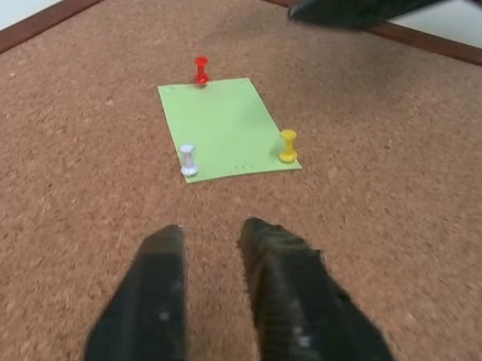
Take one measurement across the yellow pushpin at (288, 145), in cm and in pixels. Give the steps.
Actual span ~ 1.5 cm
Edges: (288, 129), (288, 163)
Span in pixels = 163 - 129 = 34 px
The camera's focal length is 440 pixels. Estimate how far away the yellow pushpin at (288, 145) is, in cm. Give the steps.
Depth = focal length * actual span / span in pixels = 440 * 1.5 / 34 = 19.4 cm
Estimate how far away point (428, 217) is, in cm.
17.2
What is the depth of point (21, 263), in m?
0.150
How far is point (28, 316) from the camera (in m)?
0.137
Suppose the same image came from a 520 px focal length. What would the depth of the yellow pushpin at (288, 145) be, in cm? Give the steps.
Depth = focal length * actual span / span in pixels = 520 * 1.5 / 34 = 22.9 cm
